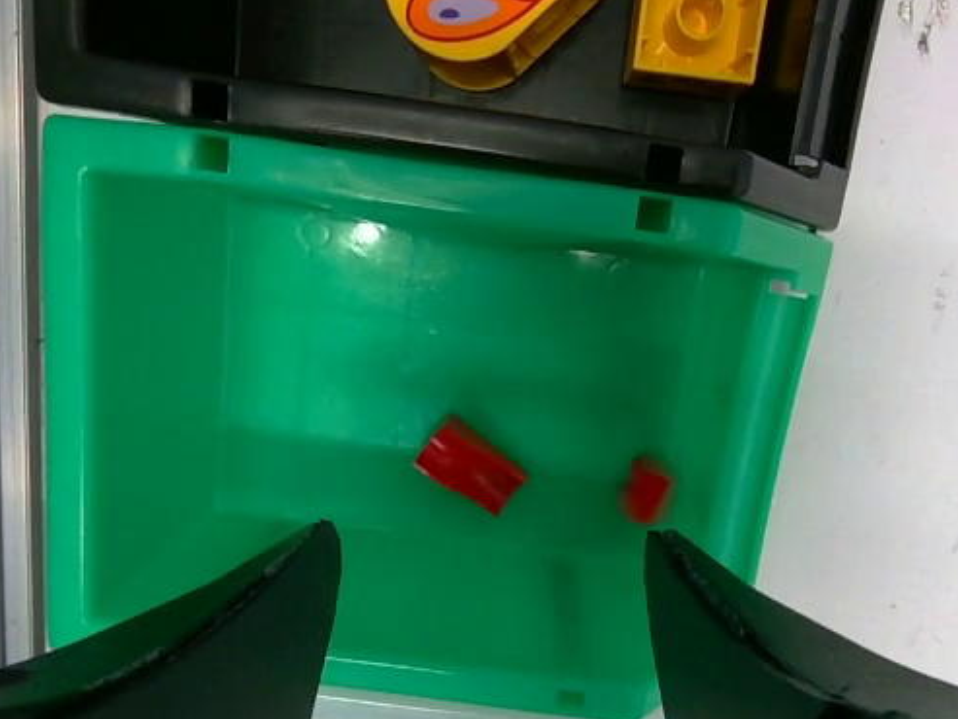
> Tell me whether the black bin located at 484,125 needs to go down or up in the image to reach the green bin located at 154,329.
down
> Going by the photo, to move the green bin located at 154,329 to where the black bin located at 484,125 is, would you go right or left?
right
